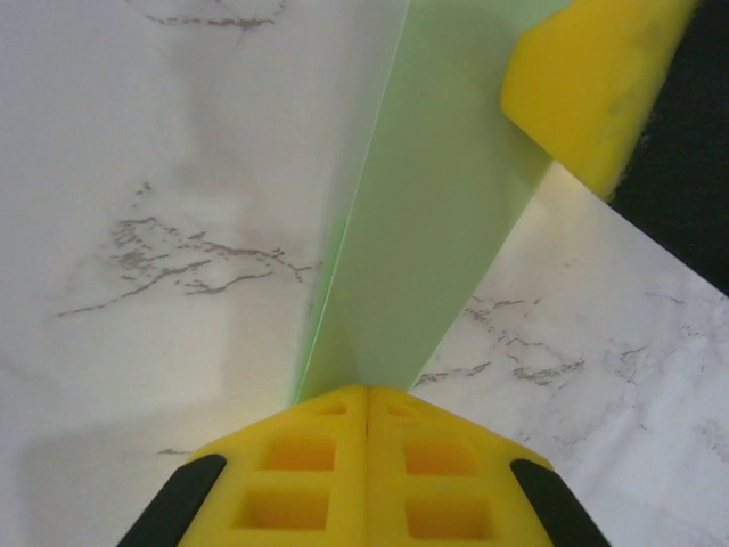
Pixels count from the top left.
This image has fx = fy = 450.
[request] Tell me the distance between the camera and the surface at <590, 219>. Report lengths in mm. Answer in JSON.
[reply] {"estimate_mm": 122}
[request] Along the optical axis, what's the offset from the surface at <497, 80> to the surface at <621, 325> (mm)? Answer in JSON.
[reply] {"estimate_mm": 42}
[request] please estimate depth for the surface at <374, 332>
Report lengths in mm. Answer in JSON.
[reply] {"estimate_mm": 95}
